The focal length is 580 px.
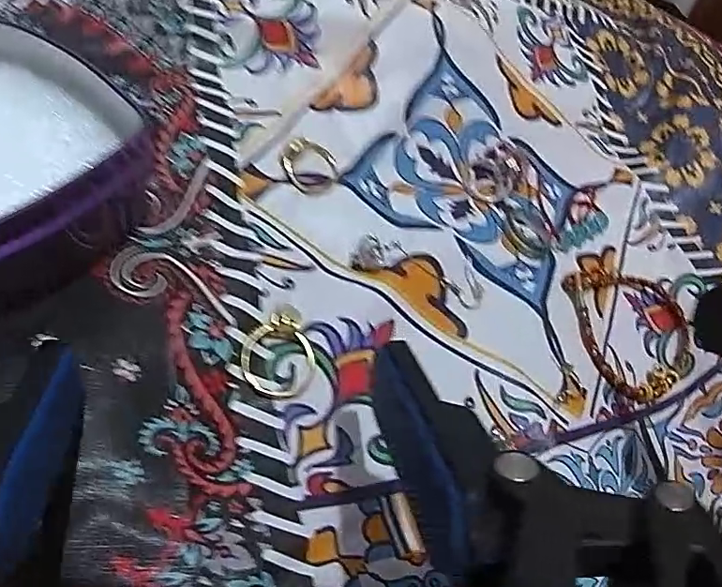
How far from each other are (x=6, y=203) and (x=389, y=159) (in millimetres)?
135

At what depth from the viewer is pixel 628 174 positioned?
0.25 metres

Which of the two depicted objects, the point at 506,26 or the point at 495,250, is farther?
the point at 506,26

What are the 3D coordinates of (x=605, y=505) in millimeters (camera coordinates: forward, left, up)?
(78, -38, -33)

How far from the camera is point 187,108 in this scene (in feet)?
0.61

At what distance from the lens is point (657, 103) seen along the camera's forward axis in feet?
0.91

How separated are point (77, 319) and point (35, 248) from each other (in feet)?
0.08

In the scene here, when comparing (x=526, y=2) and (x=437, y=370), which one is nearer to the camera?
(x=437, y=370)

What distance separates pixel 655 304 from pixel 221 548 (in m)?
0.19

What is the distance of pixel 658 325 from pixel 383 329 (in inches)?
4.88

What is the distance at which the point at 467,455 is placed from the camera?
88mm

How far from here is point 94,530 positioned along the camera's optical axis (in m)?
0.11

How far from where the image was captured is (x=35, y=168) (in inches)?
5.22

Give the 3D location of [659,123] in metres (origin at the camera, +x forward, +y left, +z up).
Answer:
(0.264, -0.161, 0.079)

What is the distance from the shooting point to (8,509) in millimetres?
65

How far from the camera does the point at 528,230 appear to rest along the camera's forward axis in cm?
21.8

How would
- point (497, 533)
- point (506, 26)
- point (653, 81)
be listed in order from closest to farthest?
point (497, 533) < point (506, 26) < point (653, 81)

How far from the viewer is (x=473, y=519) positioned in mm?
77

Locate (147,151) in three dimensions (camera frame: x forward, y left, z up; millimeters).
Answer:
(144, 57, 38)

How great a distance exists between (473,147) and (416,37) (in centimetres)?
5.1

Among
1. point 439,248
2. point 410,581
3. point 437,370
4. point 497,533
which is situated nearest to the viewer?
point 497,533

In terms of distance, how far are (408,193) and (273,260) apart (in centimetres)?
6.2

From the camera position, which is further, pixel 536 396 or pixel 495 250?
pixel 495 250
